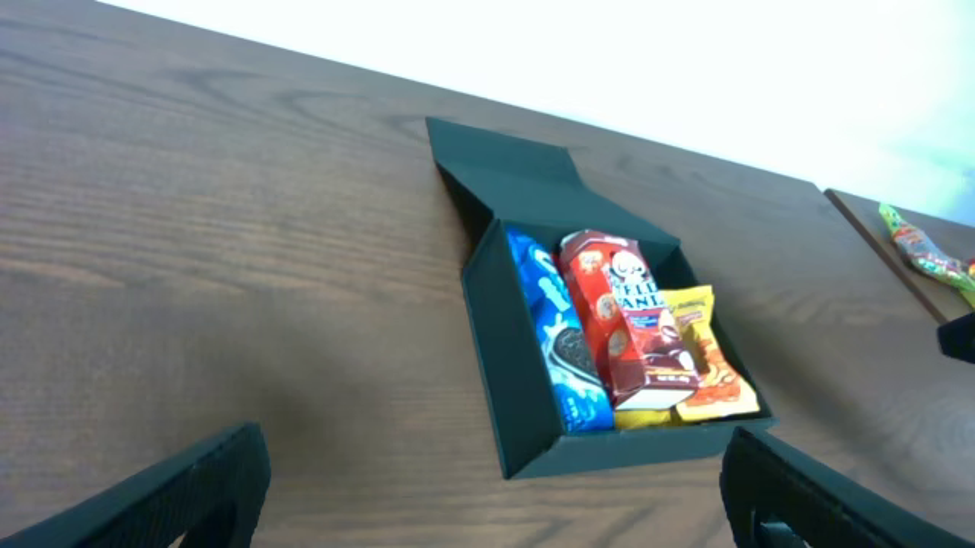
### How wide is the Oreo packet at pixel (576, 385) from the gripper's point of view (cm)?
Around 3.3 centimetres.

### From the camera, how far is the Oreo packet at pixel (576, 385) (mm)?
Around 309 millimetres.

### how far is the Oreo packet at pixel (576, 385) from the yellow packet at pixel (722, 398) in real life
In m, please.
Around 0.138 metres.

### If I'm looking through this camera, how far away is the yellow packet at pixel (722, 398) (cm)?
Around 37.1 centimetres.

